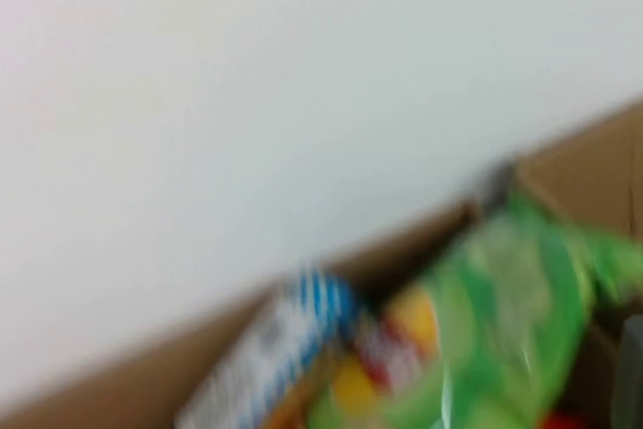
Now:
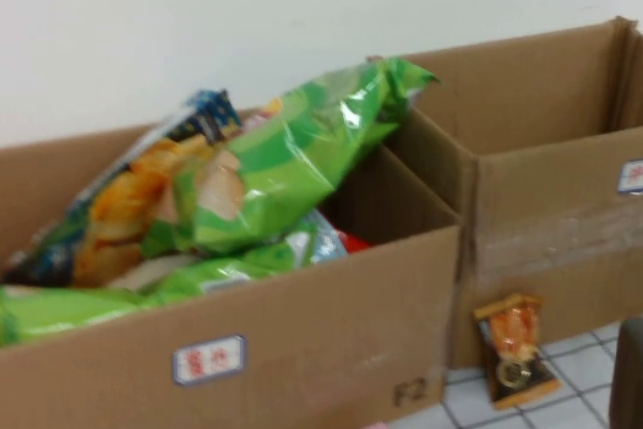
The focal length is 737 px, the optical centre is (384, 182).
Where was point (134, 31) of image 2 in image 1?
[213, 201]
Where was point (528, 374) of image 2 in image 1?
out of view
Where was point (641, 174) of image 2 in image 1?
out of view
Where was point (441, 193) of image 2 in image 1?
out of view
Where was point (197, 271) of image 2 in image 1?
out of view
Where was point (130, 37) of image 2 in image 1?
[210, 209]
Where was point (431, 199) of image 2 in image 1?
out of view
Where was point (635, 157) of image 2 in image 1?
out of view
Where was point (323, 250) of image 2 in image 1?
out of view
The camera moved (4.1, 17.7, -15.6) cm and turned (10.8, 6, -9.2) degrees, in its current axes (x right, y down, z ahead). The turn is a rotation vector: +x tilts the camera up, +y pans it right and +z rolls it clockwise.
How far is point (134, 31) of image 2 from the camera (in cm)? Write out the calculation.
Same point in image 1: (213, 201)
Lens distortion: small
With the camera's turn undone = (213, 201) rotated by (-10.8, -6, 9.2) degrees = (113, 309)
Parallax in y = 309 - 31 = 278 px
Pixels from centre = 309 - 182 = 127 px
Depth = (focal length · move down - pixels from centre · move ahead) / parallax = (737 · 17.7 - 127 · (-15.6)) / 278 = (13044.9 - (-1981.2)) / 278 = 15026.1 / 278 = 54.1 cm
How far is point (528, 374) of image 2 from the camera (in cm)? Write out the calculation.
Same point in image 1: out of view, so can't triangulate
Depth by eye ≈ 53.7 cm
